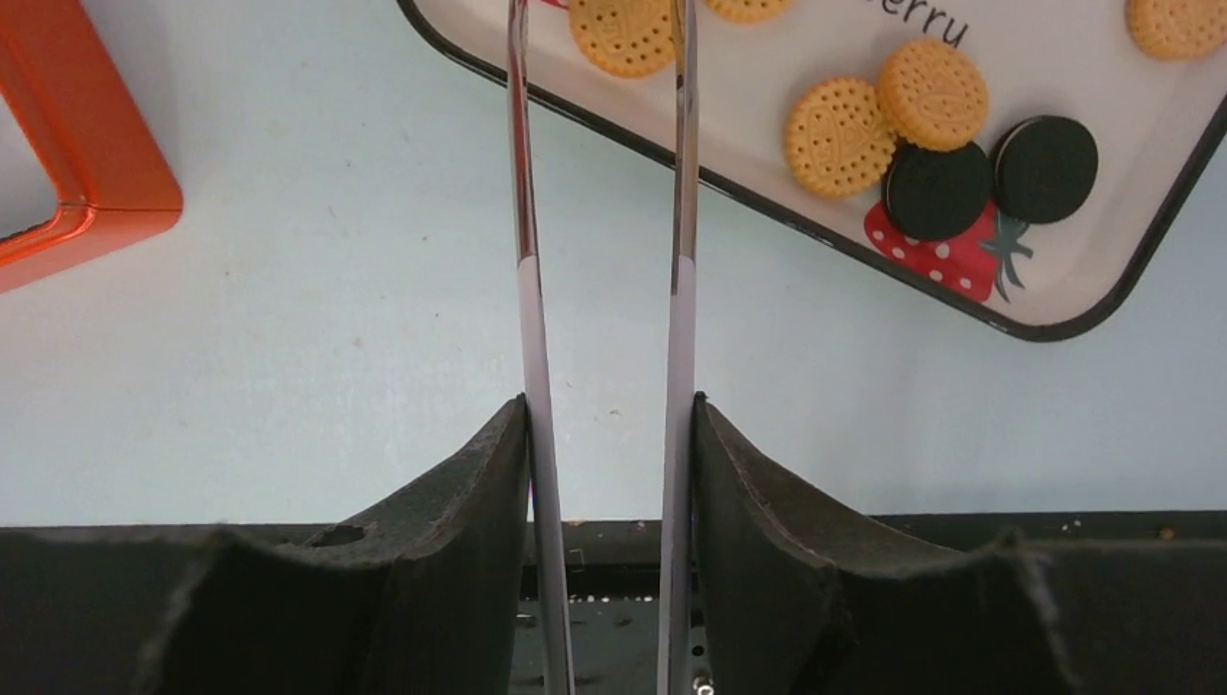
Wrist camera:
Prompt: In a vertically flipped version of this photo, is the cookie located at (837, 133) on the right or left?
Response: right

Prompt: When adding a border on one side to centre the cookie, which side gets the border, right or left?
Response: right

